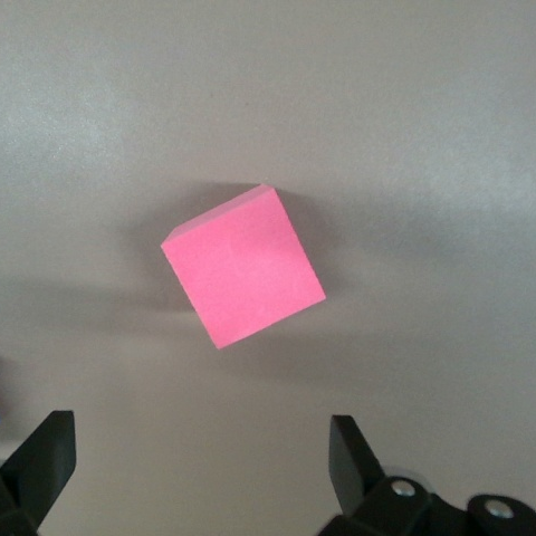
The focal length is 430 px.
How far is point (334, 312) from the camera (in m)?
0.27
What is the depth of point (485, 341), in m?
0.28
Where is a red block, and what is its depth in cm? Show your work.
Position in the image: (240, 262)
Edges: (186, 293), (297, 240)
Size in pixels = √((297 − 186)² + (293 − 240)²) = 123 px
Actual size ≈ 5.8 cm
Distance = focal length × actual size ÷ size in pixels = 430 × 5.8 ÷ 123 = 20.3 cm
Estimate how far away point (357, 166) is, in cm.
25.3
